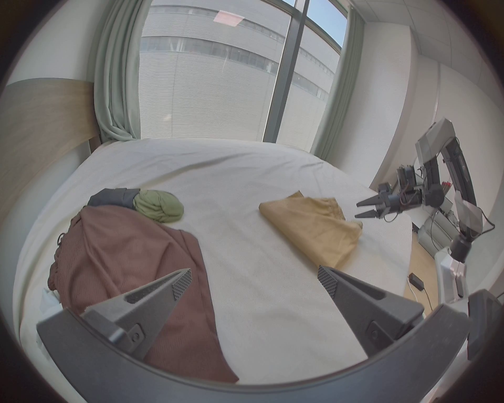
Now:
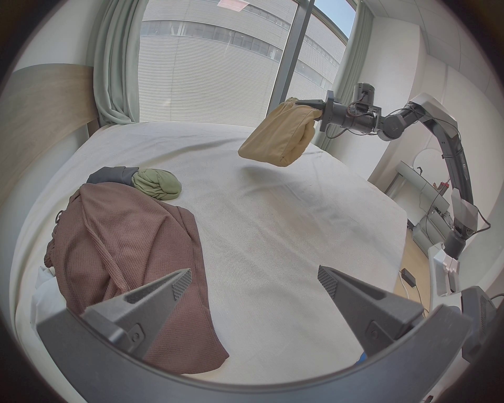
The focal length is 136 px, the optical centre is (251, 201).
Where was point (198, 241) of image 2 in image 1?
[203, 266]
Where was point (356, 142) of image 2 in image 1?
[355, 148]
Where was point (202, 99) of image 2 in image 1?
[202, 115]
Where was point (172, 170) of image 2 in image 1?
[174, 191]
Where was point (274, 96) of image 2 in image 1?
[272, 109]
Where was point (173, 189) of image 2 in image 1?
[175, 212]
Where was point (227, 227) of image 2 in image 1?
[232, 250]
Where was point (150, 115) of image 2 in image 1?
[151, 130]
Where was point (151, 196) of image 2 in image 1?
[154, 219]
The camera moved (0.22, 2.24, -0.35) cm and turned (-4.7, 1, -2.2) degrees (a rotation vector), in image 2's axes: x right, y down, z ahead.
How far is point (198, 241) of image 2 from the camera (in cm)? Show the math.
Match in image 1: (203, 266)
Lens distortion: too large to triangulate
Depth by eye: about 23.7 cm
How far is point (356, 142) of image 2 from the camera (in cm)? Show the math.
Match in image 1: (355, 148)
Lens distortion: too large to triangulate
Depth by eye: about 150.8 cm
